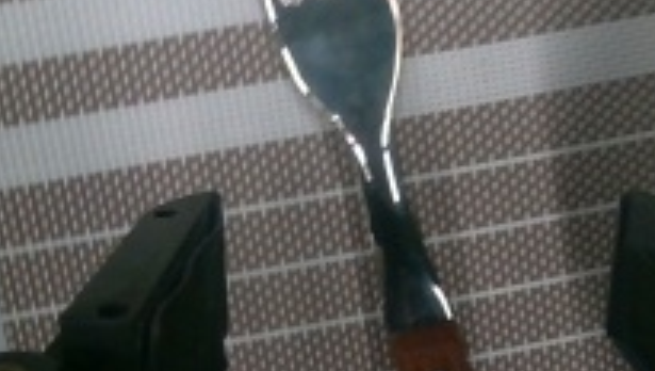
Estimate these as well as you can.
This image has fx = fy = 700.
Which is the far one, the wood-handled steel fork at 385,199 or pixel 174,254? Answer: I'd go with the wood-handled steel fork at 385,199.
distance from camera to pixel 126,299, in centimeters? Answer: Roughly 7.1 cm from the viewpoint.
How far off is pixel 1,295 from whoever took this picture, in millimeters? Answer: Estimated at 138 mm.
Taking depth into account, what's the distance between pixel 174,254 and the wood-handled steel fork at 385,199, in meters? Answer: They're about 0.061 m apart.
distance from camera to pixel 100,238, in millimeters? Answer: It's about 136 mm away.
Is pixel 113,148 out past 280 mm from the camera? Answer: no
